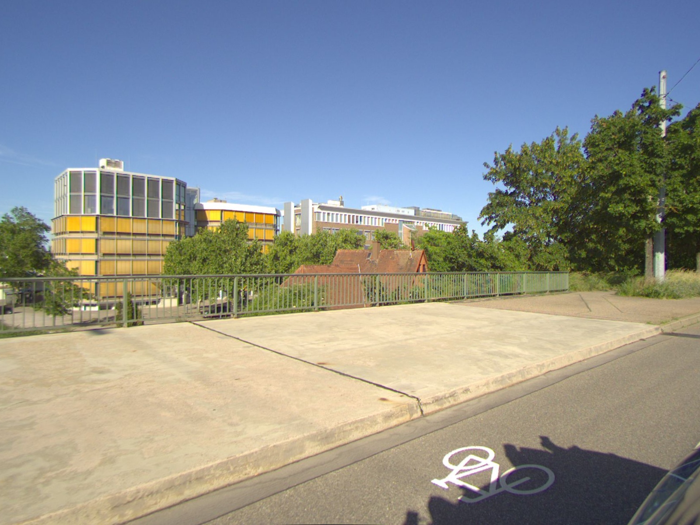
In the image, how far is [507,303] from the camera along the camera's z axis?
46.8 ft

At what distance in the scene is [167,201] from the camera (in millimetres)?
77529

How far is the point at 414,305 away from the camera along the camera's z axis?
13001 millimetres

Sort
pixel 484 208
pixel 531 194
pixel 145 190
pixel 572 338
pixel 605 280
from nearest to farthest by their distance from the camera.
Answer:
pixel 572 338 → pixel 605 280 → pixel 531 194 → pixel 484 208 → pixel 145 190

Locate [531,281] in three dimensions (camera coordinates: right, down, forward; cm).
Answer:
(784, 82, 1910)

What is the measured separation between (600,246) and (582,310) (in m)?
15.5

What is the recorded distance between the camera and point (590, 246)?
26.5m

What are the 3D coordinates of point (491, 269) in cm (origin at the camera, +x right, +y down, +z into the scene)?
(589, 29, 1841)

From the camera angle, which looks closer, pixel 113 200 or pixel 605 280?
pixel 605 280

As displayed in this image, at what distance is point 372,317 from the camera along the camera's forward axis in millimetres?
10122

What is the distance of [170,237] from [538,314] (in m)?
76.1

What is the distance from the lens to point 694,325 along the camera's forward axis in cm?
1165

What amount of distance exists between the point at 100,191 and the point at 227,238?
2802 cm

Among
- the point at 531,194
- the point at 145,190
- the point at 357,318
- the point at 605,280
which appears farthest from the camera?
the point at 145,190

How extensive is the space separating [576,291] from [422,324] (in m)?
14.4

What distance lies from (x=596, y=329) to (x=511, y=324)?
165cm

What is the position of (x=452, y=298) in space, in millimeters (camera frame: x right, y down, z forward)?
(3567, 1214, 15268)

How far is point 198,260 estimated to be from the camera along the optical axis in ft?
208

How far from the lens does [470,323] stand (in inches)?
376

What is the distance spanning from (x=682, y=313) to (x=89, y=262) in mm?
76933

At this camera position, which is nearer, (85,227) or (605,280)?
(605,280)

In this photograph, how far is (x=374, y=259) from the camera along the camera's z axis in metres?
41.6

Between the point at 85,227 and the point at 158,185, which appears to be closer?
the point at 85,227
